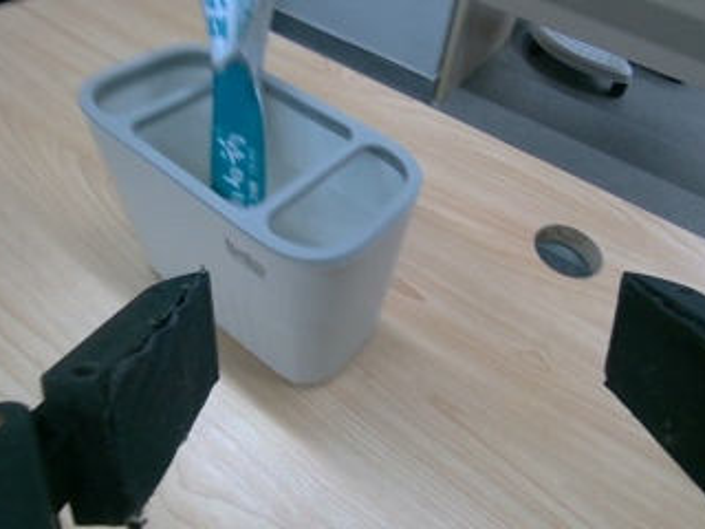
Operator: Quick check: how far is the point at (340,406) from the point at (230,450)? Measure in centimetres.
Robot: 5.7 cm
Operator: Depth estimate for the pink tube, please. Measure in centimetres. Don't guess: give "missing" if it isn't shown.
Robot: missing
